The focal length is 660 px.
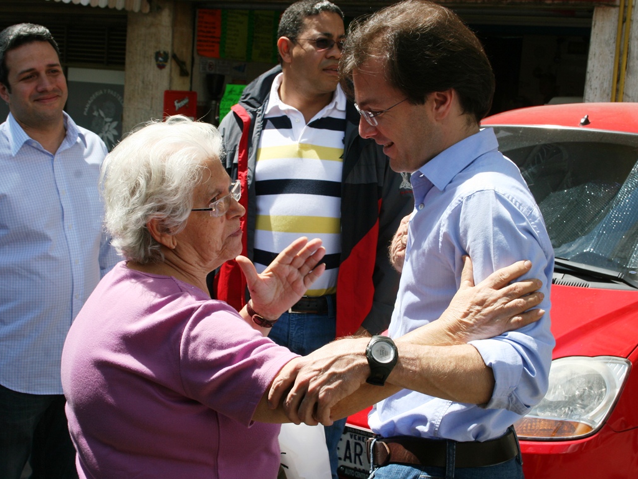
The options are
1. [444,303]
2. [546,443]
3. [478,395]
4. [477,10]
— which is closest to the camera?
[478,395]

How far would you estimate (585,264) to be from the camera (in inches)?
116

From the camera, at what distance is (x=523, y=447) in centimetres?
226

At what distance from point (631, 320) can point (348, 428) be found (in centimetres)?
121

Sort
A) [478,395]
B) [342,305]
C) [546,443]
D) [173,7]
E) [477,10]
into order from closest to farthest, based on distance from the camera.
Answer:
[478,395], [546,443], [342,305], [477,10], [173,7]

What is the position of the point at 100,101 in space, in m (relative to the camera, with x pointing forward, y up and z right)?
(9.26, 1.92, -3.05)

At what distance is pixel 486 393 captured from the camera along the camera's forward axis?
4.67 feet

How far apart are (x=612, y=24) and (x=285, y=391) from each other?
6364 mm

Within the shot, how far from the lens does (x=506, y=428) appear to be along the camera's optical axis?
170cm

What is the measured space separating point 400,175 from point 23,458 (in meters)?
2.03

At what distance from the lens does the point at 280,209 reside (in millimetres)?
3058

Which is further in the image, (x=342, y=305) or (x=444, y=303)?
(x=342, y=305)

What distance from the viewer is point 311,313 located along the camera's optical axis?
3.05 metres

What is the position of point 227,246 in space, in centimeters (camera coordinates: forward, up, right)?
(195, -2, -27)

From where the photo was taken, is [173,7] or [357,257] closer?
[357,257]

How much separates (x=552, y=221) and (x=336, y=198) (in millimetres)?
1053

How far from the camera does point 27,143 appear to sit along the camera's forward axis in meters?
2.75

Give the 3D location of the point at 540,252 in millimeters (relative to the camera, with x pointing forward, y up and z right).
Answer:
(1512, -29, 504)

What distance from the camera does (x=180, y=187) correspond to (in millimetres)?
1739

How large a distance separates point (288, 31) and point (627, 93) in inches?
177

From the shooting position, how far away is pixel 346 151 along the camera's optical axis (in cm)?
307

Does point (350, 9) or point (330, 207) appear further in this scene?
point (350, 9)

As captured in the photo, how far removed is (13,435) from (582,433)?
2149 mm
